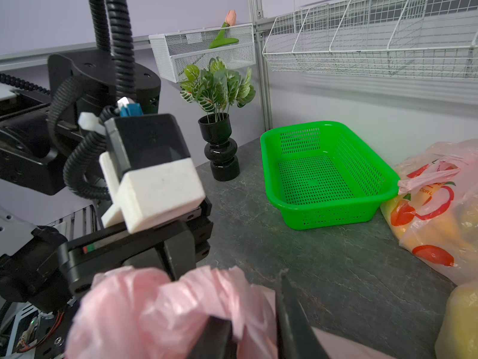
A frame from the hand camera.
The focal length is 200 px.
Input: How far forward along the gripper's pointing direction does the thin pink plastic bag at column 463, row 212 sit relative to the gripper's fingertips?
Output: 18.5 centimeters.
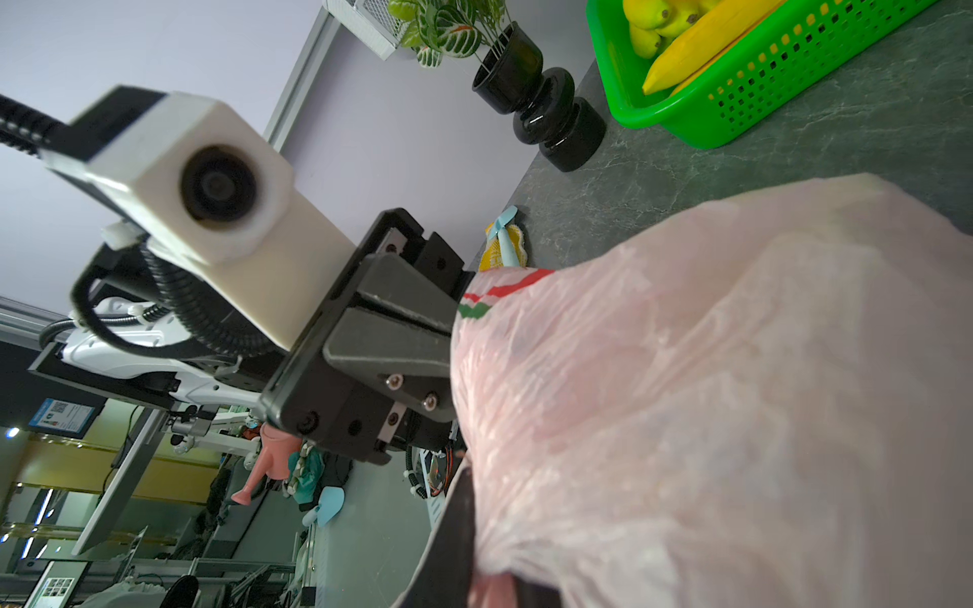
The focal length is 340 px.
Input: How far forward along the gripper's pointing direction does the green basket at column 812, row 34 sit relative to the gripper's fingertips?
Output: 22.9 centimeters.
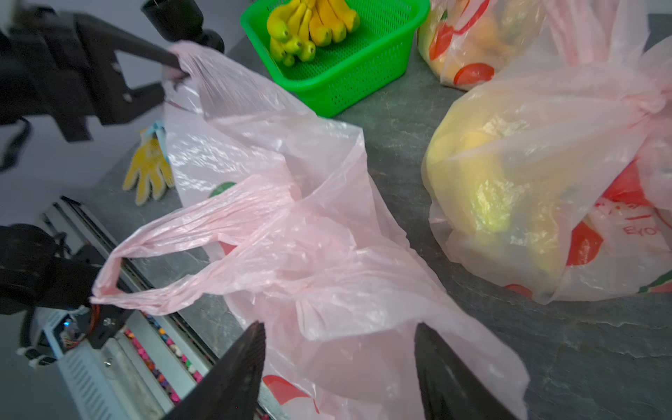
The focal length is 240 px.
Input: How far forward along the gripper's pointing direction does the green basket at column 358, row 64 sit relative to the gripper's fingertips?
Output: 33.9 centimeters.
